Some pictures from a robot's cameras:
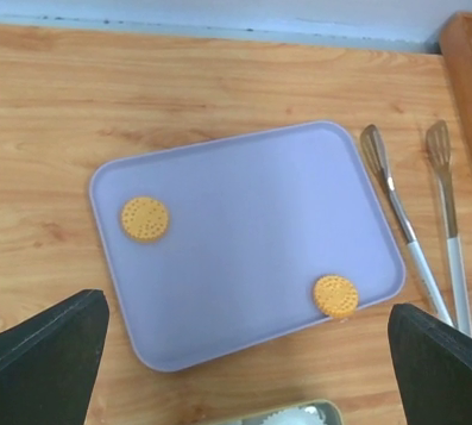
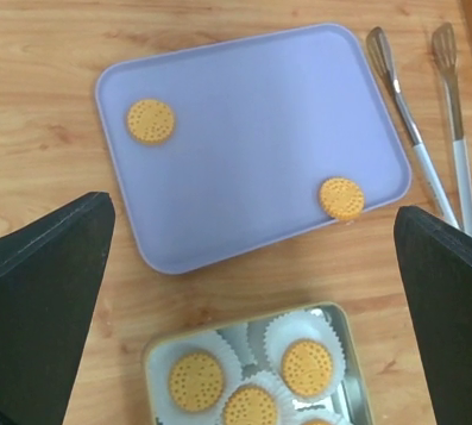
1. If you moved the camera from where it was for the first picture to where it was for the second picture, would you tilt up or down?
down
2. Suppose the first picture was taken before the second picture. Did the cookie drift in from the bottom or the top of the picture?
the bottom
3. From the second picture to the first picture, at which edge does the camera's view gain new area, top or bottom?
top
